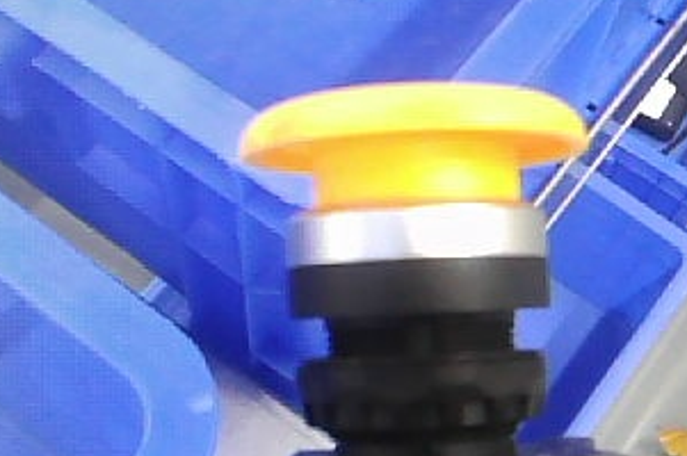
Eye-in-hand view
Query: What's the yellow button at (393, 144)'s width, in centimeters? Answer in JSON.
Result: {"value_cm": 1.2}
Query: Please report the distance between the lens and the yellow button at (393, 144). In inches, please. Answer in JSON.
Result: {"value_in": 4.5}
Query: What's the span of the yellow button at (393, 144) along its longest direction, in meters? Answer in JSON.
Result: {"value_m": 0.038}
